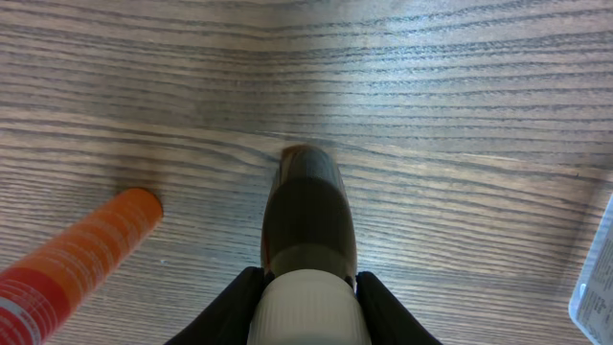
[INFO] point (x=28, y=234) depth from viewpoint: 185 millimetres
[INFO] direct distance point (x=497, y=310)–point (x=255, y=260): 156 millimetres
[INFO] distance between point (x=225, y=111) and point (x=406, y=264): 135 millimetres
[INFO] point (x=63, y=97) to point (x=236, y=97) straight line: 90 millimetres
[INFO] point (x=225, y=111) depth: 159 millimetres
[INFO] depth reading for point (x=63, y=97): 158 millimetres
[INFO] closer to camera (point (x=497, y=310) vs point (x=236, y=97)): point (x=236, y=97)
